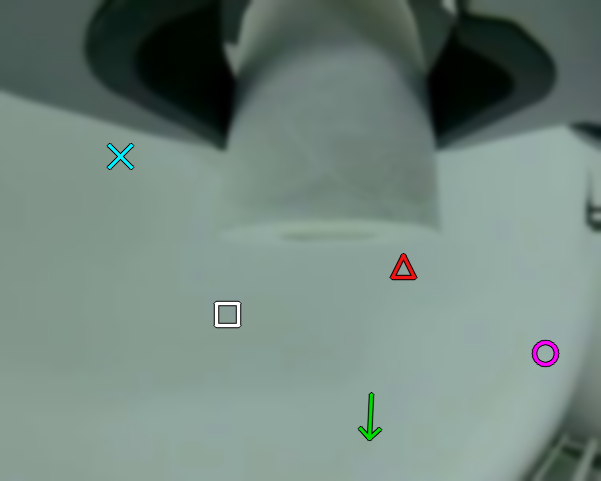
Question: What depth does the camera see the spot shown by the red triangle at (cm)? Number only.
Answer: 21.9

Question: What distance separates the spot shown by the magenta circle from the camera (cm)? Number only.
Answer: 41.0

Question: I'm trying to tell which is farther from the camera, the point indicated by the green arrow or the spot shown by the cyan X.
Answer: point indicated by the green arrow

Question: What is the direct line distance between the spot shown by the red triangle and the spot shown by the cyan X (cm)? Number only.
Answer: 24.4

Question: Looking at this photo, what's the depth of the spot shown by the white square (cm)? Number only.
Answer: 16.7

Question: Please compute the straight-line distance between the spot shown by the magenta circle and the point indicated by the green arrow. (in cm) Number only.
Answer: 60.7

